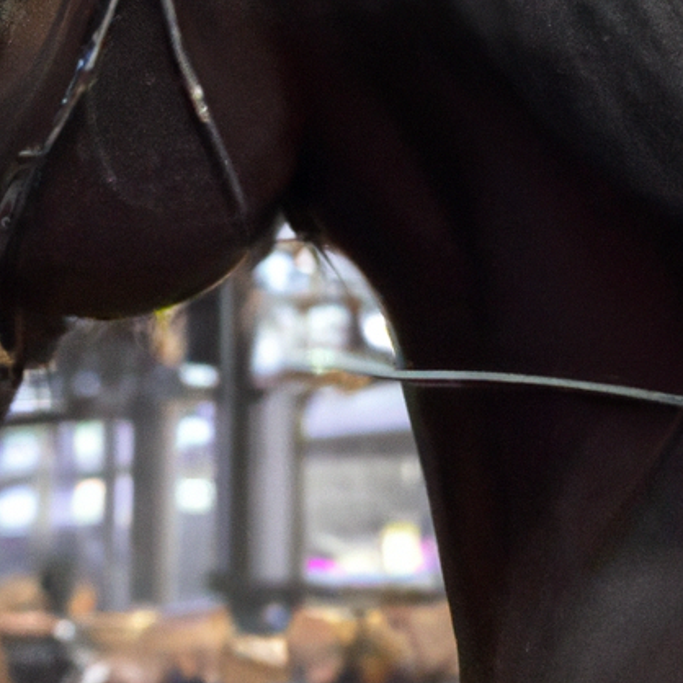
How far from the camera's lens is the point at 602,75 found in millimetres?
1021

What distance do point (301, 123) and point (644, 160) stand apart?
19 cm

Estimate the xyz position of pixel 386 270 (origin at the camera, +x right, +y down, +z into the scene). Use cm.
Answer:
(3, -4, 109)

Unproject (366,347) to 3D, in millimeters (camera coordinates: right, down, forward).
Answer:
(18, 4, 1398)

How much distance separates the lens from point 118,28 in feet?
3.43

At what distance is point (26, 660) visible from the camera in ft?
15.6

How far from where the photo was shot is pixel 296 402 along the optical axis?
5.70m

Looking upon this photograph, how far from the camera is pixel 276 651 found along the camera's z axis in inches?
213

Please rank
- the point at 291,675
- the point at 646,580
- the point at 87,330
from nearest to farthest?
1. the point at 646,580
2. the point at 87,330
3. the point at 291,675

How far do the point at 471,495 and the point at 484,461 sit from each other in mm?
22

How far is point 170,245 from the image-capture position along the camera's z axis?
1051mm

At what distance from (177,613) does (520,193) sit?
4.50 m

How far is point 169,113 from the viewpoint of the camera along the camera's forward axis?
1.04m

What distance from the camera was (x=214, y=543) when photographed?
5.67 meters

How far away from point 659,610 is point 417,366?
0.67ft

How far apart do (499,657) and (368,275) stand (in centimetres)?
23

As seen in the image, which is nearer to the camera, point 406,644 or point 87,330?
point 87,330

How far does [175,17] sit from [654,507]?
1.20 feet

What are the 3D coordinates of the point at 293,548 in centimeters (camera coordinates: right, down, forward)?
(-14, 62, 575)

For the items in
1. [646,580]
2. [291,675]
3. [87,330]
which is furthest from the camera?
[291,675]

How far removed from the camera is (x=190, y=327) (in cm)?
565
